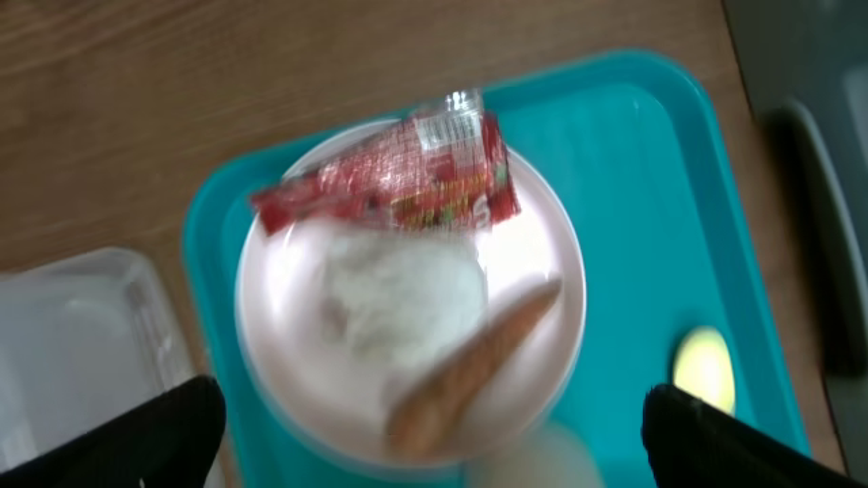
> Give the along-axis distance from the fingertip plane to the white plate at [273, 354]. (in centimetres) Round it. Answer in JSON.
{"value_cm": 12}
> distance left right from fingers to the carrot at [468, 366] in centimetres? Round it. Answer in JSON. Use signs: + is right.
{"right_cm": 2}
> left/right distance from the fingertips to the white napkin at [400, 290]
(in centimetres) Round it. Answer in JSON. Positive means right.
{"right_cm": -2}
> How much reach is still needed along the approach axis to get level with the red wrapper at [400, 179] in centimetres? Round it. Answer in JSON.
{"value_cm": 14}
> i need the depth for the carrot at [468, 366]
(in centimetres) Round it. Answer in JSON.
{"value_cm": 23}
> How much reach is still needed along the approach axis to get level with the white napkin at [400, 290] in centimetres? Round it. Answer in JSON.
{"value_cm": 13}
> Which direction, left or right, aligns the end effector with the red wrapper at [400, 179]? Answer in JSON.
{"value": "left"}
